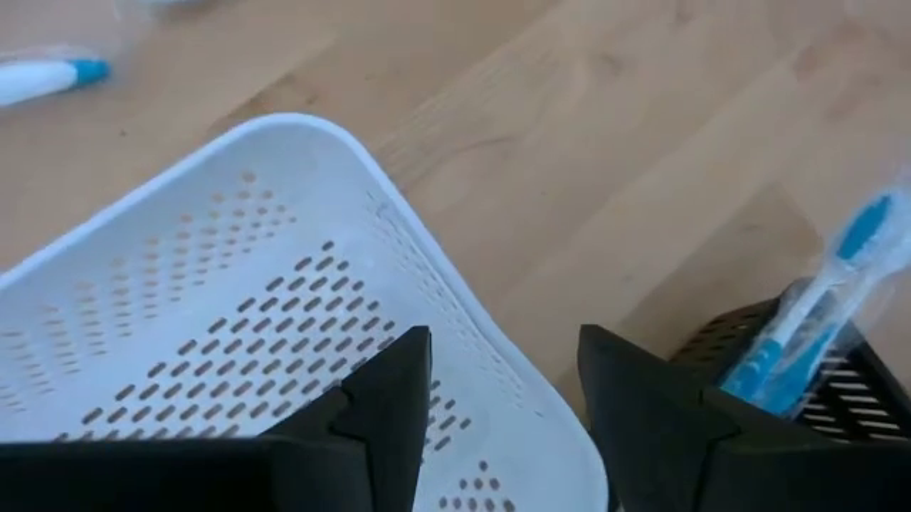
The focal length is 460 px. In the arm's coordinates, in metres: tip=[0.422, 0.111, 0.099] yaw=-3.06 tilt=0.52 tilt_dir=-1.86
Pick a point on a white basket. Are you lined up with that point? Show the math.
White basket: at (256, 329)
Going straight down, the gripper lands at: (442, 333)
Offset right in the image: about -0.076 m
Offset up in the image: about 0.002 m
Image right, in the arm's axes = (cos(yaw), sin(yaw)) = (cos(-3.06), sin(-3.06)) = (-0.997, -0.082)
Image up, in the arm's axes = (-sin(yaw), cos(yaw)) = (0.082, -0.997)
Move = offset right * image right + offset up * image up = -0.076 * (-0.997, -0.082) + 0.002 * (0.082, -0.997) = (0.076, 0.004) m
New position = tip + move = (0.422, 0.111) + (0.076, 0.004) = (0.498, 0.115) m
Length of the move = sqrt(0.076^2 + 0.004^2) = 0.076 m
Lined up (within 0.02 m)? 0.076 >= 0.02, so no
